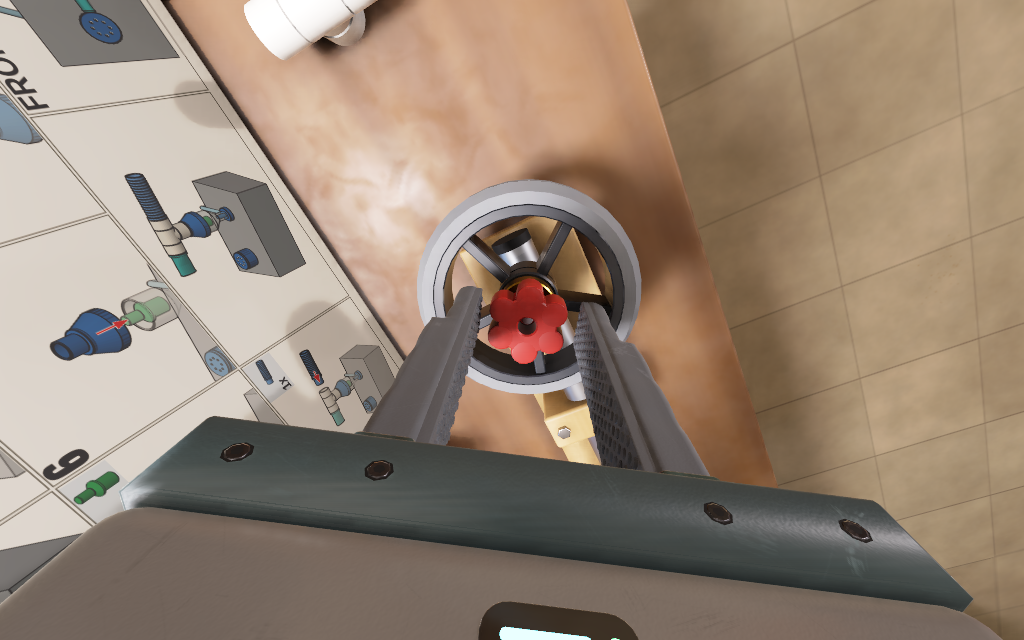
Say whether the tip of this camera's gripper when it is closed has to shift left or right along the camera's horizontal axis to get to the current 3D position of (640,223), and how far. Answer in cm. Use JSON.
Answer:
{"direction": "right", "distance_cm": 8.2}

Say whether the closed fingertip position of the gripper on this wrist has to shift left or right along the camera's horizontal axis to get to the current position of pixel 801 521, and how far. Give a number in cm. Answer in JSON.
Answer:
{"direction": "right", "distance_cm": 4.2}

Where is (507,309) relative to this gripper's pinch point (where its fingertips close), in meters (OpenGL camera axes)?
(-0.011, 0.003, 0.020)

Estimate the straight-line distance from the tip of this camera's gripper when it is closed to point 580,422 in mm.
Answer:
117

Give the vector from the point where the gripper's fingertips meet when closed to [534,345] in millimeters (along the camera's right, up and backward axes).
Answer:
(2, -14, 13)

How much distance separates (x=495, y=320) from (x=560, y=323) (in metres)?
0.030

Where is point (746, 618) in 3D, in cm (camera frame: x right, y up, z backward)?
(3.0, -3.9, -5.3)

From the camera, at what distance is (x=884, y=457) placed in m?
1.388

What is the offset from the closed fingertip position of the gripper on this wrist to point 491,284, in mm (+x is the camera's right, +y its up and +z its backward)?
(-23, 24, -89)

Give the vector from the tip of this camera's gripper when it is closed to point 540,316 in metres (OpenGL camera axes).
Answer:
(0.005, 0.000, 0.019)

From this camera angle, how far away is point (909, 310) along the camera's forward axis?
119.2 cm

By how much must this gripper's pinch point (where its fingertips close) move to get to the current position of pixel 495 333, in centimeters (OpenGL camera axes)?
(-1.6, -0.8, 1.5)

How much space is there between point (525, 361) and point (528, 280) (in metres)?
0.039

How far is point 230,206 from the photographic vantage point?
0.837ft

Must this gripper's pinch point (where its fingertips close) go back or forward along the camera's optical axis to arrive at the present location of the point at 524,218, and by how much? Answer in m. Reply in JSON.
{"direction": "forward", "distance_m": 0.082}

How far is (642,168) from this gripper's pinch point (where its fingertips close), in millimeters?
144

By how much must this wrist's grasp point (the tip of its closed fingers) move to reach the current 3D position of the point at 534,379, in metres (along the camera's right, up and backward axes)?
(0.005, -0.037, -0.033)

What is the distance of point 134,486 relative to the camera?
0.061 meters

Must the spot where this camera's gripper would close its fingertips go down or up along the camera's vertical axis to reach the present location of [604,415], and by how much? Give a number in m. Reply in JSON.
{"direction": "down", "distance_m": 0.033}

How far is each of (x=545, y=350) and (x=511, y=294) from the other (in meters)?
0.031
